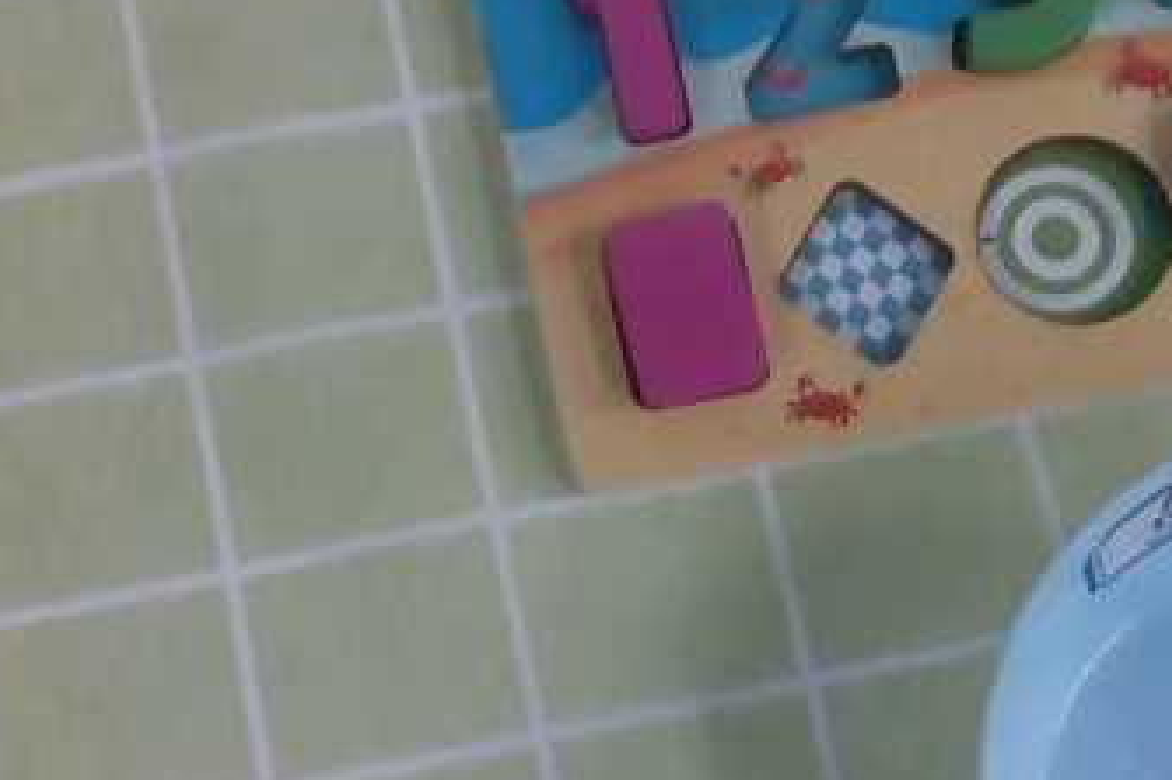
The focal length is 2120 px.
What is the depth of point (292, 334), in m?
0.393
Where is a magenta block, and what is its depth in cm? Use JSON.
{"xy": [676, 264], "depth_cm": 38.3}
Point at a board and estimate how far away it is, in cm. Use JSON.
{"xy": [977, 47], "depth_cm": 39.2}
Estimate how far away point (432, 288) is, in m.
0.394
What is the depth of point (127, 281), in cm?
39.6
